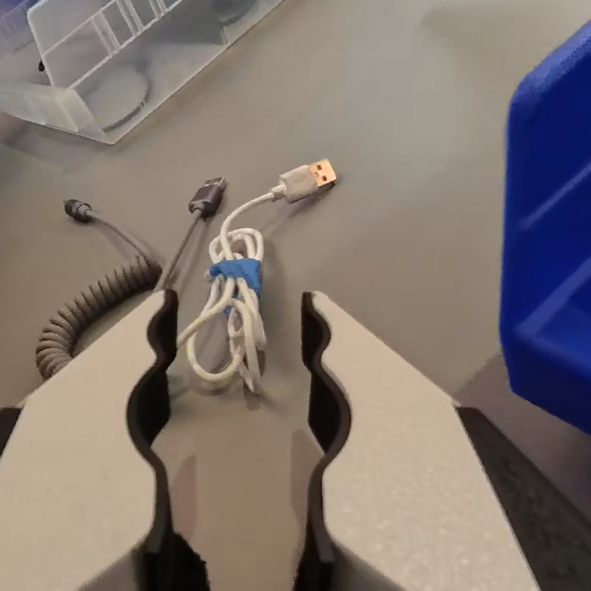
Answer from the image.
The image puts the point at (x=223, y=303) at a depth of 22 centimetres.
Of the point at (x=432, y=217) and the point at (x=440, y=500), nearest the camera position is the point at (x=440, y=500).
Comparing how far the point at (x=572, y=256) and the point at (x=54, y=292) are from the camera, the nearer is the point at (x=572, y=256).
The point at (x=344, y=182) appears at a camera distance of 29 centimetres.
Measured point to point, the point at (x=440, y=500) and the point at (x=223, y=303) are 15 centimetres apart.
From the lens, the point at (x=227, y=199) is about 31 centimetres away.
